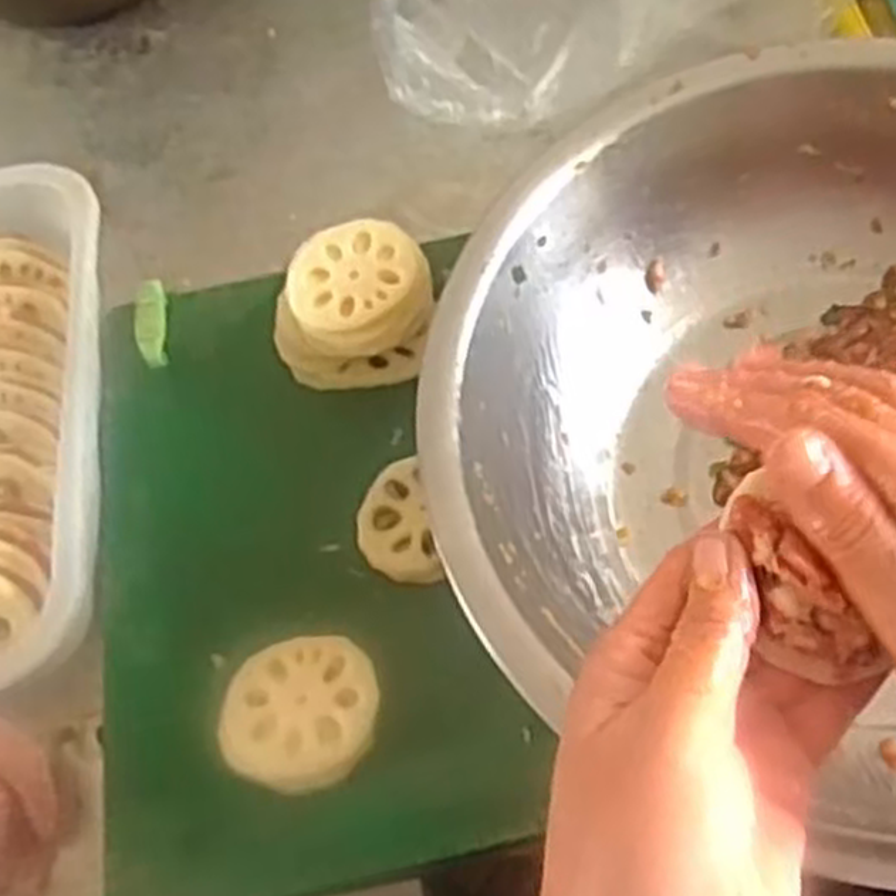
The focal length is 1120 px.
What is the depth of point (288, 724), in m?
0.483
